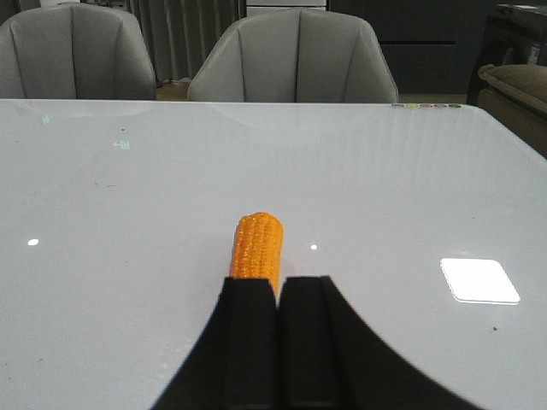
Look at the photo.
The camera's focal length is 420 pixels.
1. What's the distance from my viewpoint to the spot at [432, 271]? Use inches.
Maybe 15.6 inches.
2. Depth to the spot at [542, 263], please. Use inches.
Maybe 16.0 inches.
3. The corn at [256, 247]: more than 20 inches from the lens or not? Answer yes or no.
No
